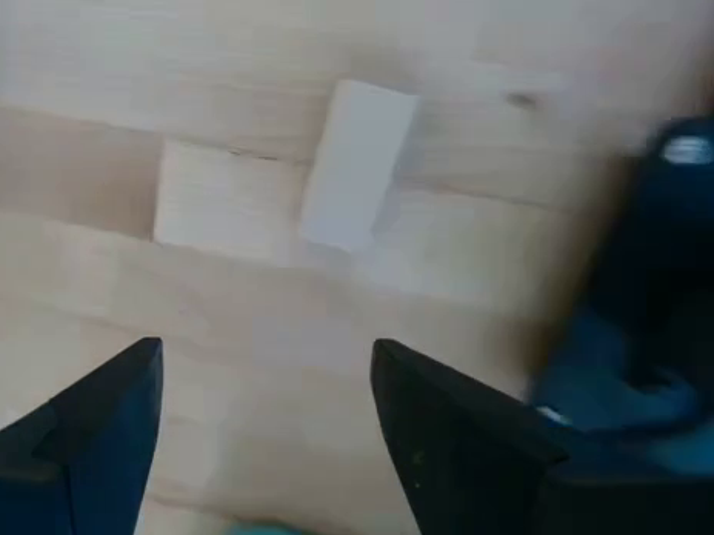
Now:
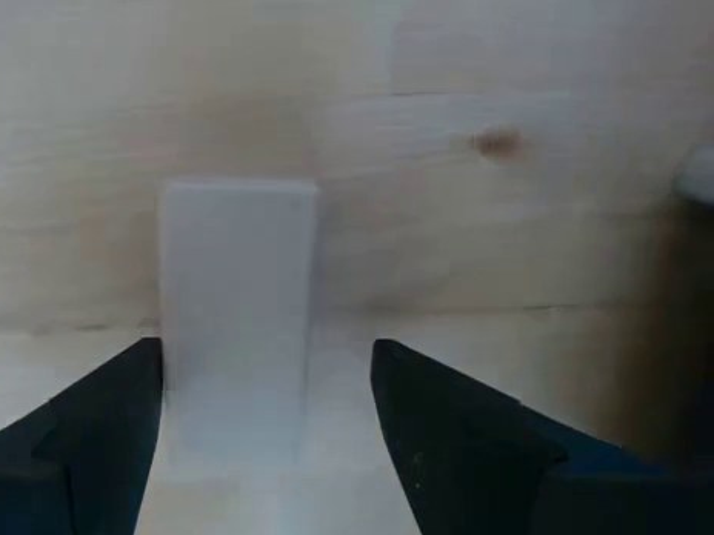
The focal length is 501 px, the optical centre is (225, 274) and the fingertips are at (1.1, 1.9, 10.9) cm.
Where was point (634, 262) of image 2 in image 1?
[588, 187]
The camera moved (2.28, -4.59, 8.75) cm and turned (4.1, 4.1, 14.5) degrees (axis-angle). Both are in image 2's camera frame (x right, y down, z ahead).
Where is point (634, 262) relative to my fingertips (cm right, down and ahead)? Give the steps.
In image 1: (588, 187)
Lens distortion: small
With the camera's turn undone = (588, 187) rotated by (-4.1, -4.1, -14.5) degrees = (505, 148)
Disparity in x = 505 - 634 = -129 px
Pixels from centre = 505 - 225 = 280 px
Depth = (focal length * move right - pixels from centre * move ahead) / disparity = (501 * 2.28 - 280 * 8.75) / (-129) = (1142.28 - 2450) / (-129) = -1307.72 / (-129) = 10.1 cm
Right of the camera: about 8.4 cm
Down from the camera: about -0.3 cm
Offset = (right, down, depth) - fingertips = (8.4, -0.3, 10.1) - (1.1, 1.9, 10.9) = (7.3, -2.2, -0.8) cm
Would the fingertips close on that exact spot? no
